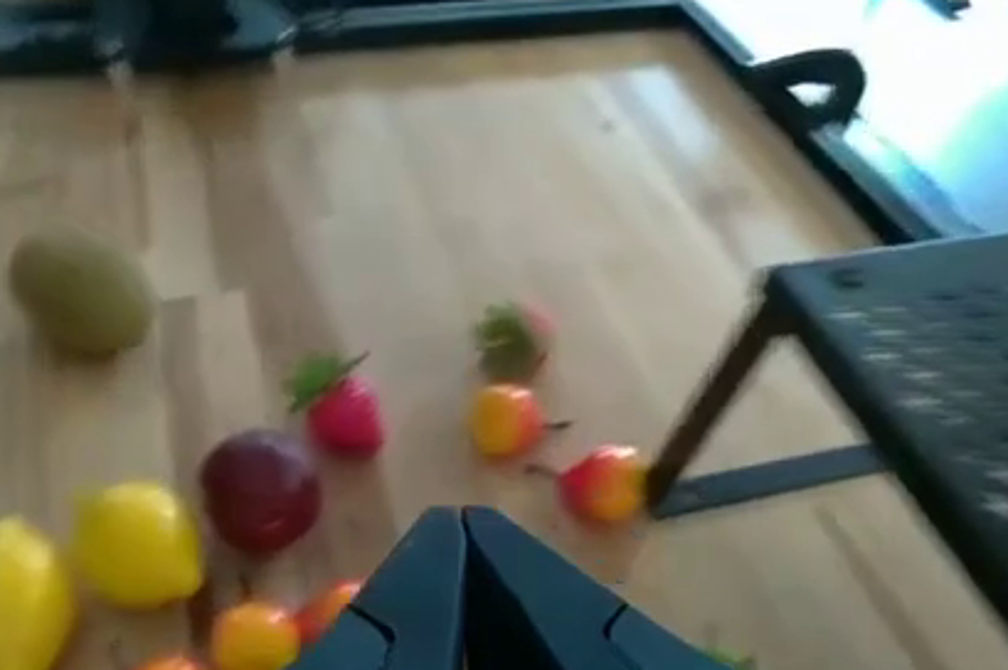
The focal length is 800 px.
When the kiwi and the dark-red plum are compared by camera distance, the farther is the kiwi.
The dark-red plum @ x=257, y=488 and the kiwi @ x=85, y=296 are 5.1 in apart.
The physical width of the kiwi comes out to 2.2 in.
